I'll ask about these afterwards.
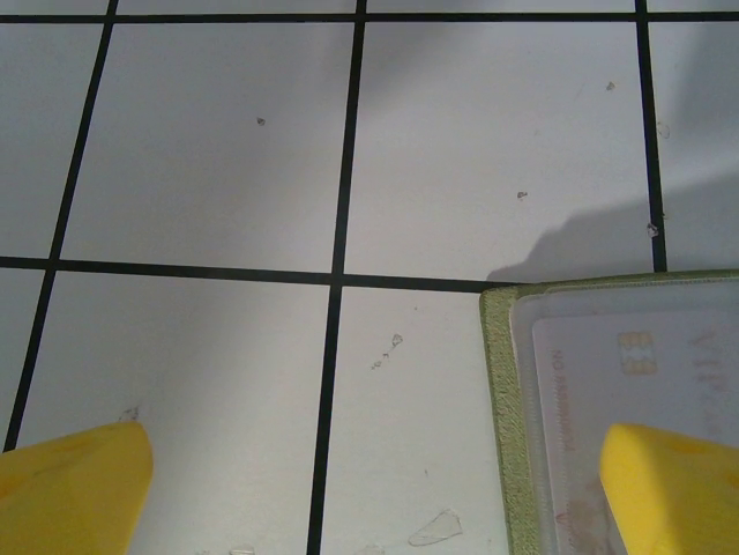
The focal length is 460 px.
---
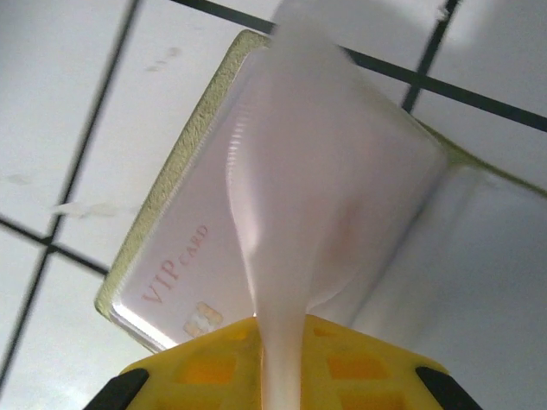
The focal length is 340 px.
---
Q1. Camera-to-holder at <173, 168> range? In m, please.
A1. 0.116m

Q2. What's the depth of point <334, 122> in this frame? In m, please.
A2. 0.100m

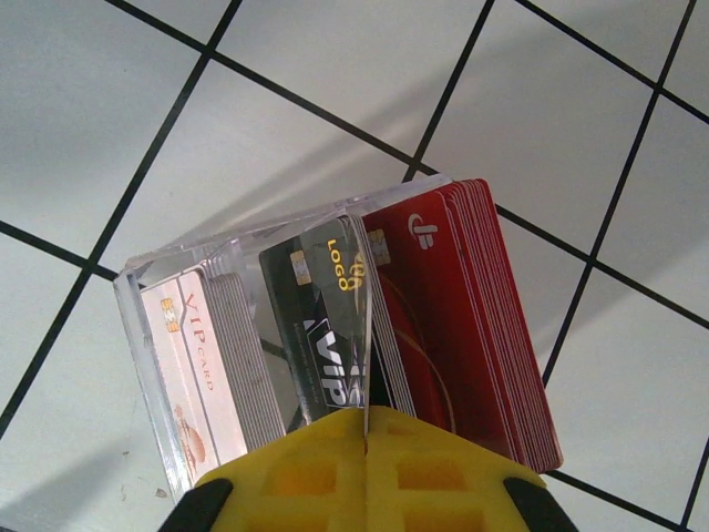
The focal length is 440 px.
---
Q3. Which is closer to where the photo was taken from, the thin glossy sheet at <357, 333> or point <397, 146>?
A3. The thin glossy sheet at <357, 333>

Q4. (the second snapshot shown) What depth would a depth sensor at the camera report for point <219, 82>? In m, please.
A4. 0.113m

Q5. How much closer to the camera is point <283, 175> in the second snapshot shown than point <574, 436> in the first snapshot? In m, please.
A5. 0.028m

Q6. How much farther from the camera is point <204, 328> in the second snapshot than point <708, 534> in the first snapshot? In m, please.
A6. 0.035m

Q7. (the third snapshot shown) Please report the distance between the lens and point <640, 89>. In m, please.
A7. 0.224m

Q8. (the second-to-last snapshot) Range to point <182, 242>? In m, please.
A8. 0.106m

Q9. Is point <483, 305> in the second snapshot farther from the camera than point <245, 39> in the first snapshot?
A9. Nope

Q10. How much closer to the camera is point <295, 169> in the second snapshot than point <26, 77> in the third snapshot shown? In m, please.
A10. 0.067m

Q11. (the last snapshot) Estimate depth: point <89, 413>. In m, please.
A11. 0.167m

